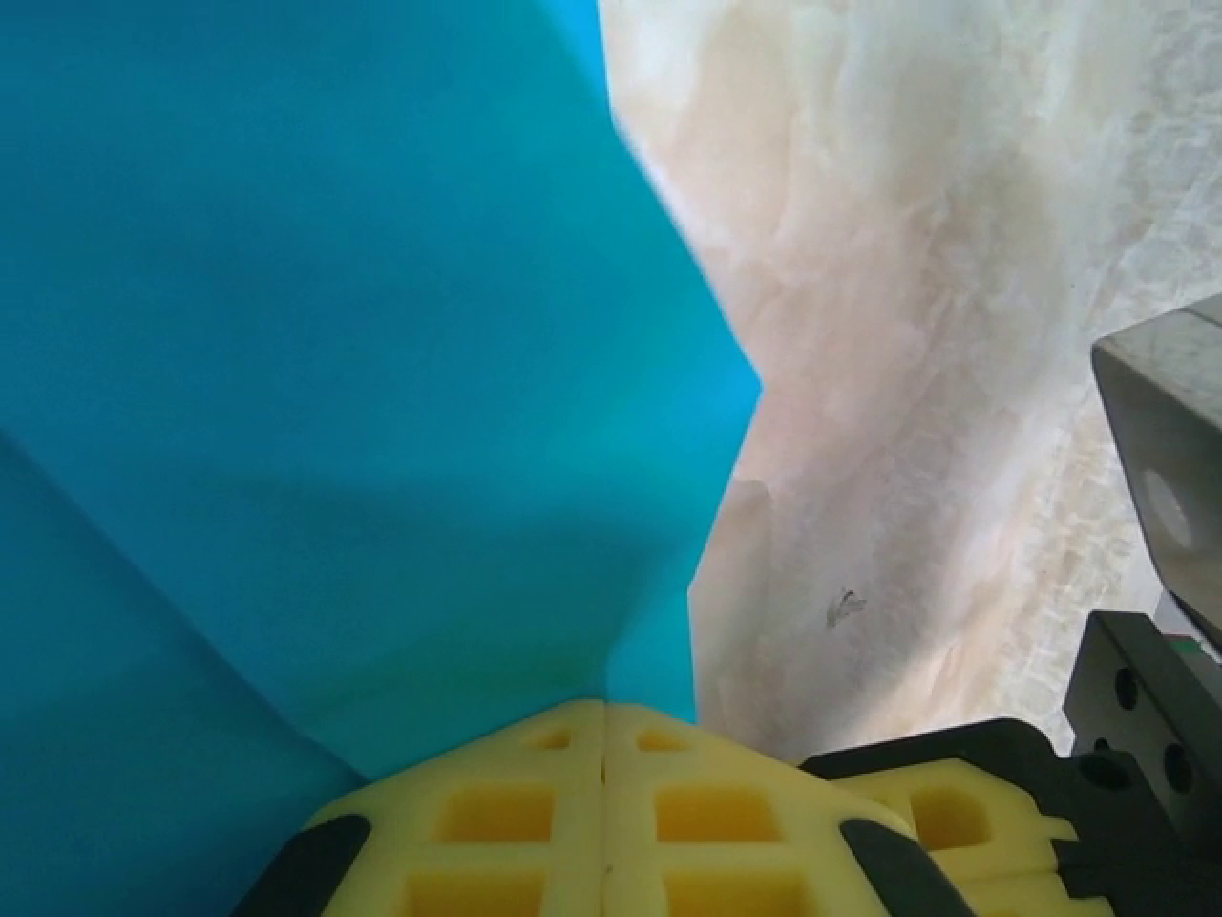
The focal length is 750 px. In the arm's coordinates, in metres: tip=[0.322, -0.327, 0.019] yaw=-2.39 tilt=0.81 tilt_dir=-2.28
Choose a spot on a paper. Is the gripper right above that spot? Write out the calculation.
Paper: at (346, 383)
Going straight down, the gripper lands at: (587, 726)
Error right in the image ≈ -0.026 m
Error up in the image ≈ 0.050 m
Image right, in the arm's axes = (cos(yaw), sin(yaw)) = (cos(-2.39), sin(-2.39)) = (-0.731, -0.683)
Image up, in the arm's axes = (-sin(yaw), cos(yaw)) = (0.683, -0.731)
Move = error right · image right + error up · image up = -0.026 · (-0.731, -0.683) + 0.050 · (0.683, -0.731) = (0.053, -0.019) m
Goal = tip + move = (0.322, -0.327) + (0.053, -0.019) = (0.375, -0.346) m
Length of the move = √(0.053² + (-0.019)²) = 0.056 m
Lined up (within 0.02 m)? 0.056 ≥ 0.02, so no
